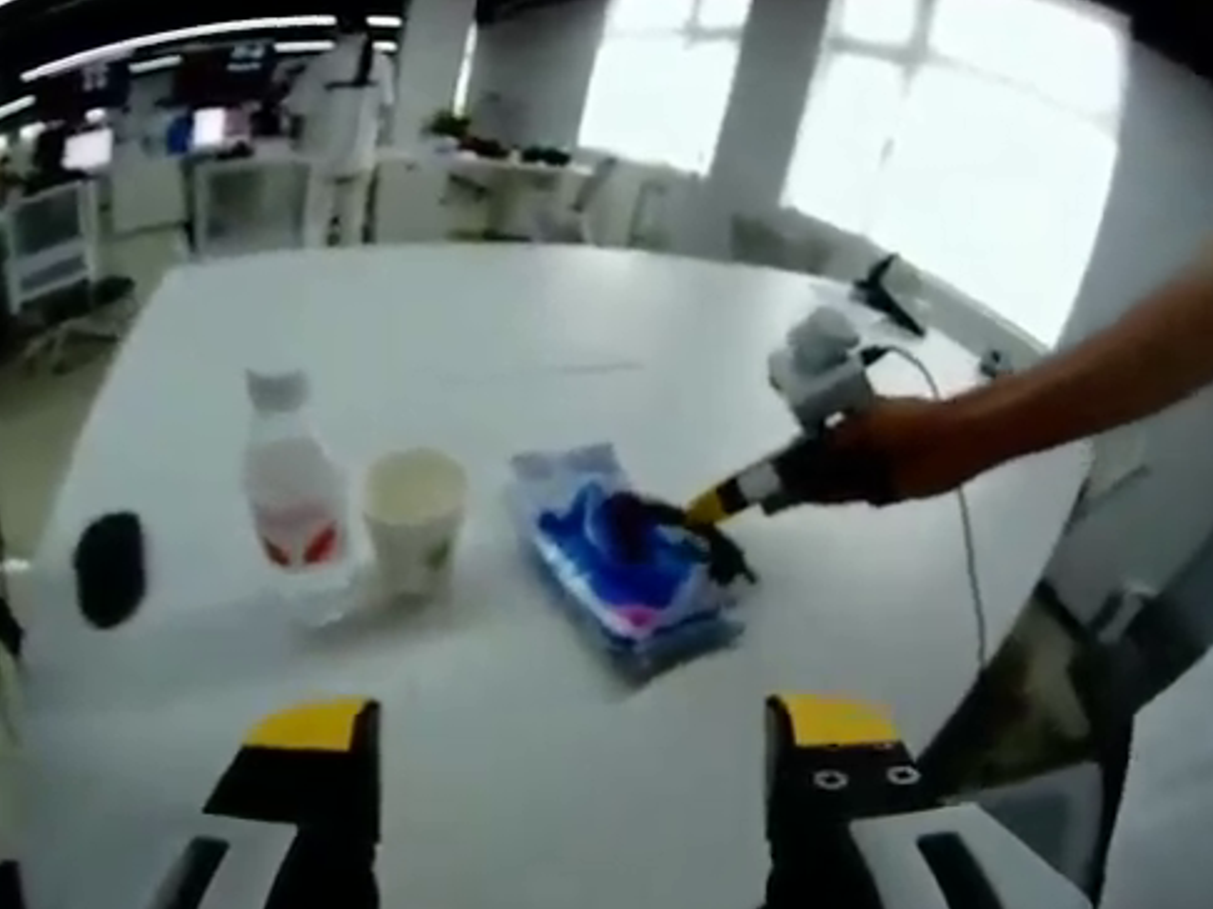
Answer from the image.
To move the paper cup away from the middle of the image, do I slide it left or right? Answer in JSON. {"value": "left"}
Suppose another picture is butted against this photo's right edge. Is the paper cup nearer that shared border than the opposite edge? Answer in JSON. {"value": "no"}
